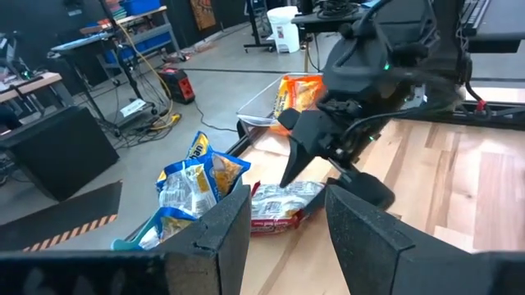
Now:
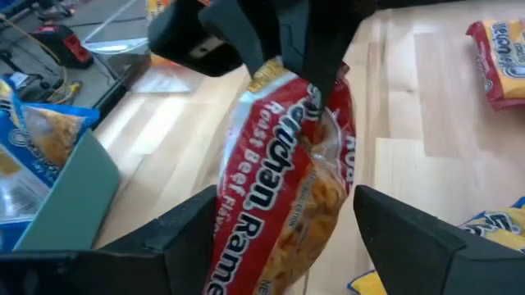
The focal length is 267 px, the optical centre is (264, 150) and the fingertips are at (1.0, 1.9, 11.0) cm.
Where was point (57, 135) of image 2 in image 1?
[225, 173]
